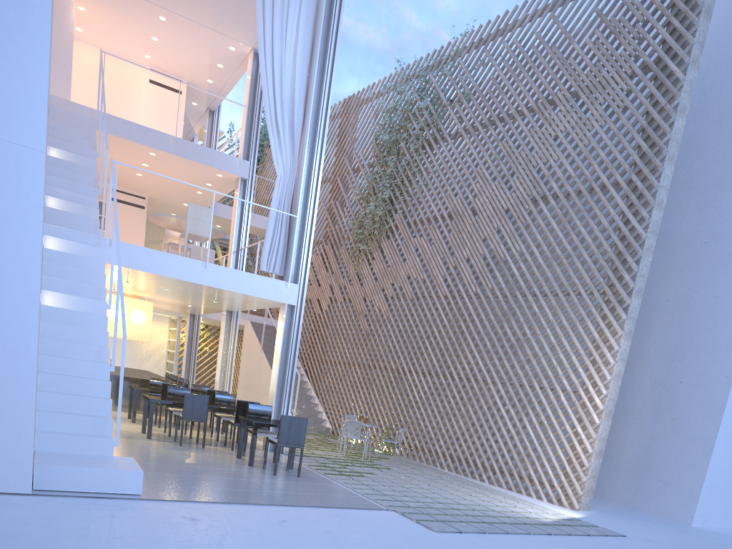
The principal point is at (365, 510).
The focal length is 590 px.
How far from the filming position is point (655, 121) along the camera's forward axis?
4224mm

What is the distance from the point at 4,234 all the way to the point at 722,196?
512 cm

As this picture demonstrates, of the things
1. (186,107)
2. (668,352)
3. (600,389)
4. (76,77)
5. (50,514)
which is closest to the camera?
(50,514)

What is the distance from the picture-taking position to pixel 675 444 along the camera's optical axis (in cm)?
500

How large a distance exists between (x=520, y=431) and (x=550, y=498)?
637mm

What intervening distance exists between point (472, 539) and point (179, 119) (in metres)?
6.57

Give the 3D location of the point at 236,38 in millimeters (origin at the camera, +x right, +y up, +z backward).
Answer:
(-1254, 4586, -5715)

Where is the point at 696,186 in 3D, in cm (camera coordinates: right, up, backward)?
(276, 272, -492)

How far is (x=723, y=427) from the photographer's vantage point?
470 cm

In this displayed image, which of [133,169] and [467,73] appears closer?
[467,73]

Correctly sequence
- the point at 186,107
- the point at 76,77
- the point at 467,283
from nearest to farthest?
the point at 467,283, the point at 76,77, the point at 186,107

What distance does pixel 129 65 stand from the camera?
649cm

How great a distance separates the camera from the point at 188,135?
8.46 metres

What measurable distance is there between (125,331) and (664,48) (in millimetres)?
4224

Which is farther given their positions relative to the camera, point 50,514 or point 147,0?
point 147,0

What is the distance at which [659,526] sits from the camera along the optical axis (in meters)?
4.58

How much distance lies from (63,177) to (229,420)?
227 cm

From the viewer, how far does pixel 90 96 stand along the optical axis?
6407mm

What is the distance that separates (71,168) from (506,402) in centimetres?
407

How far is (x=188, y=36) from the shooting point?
19.1ft

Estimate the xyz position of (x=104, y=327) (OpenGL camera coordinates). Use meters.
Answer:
(-1.62, 1.13, -3.63)

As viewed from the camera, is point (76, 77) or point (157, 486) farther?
point (76, 77)

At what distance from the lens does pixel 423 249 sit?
6126 mm
